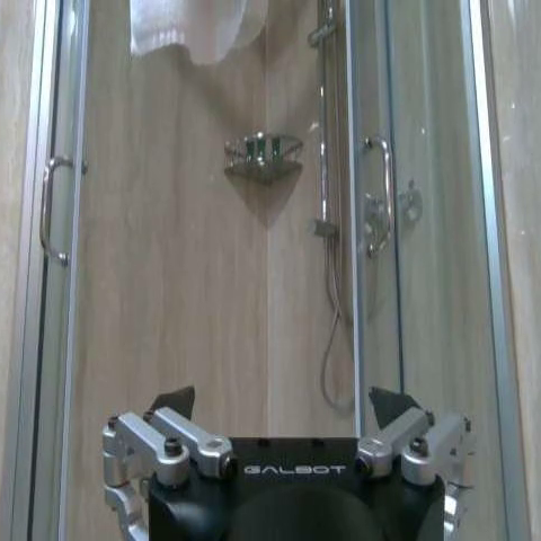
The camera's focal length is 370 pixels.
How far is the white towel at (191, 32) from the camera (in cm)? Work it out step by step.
Actual size: about 20.4 cm
Edges: (131, 32), (259, 32)
Size in pixels = 259 - 131 = 128 px
Depth = focal length * actual size / size in pixels = 370 * 20.4 / 128 = 59.0 cm
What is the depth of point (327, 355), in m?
1.269
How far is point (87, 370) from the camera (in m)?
1.124
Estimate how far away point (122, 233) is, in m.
1.233
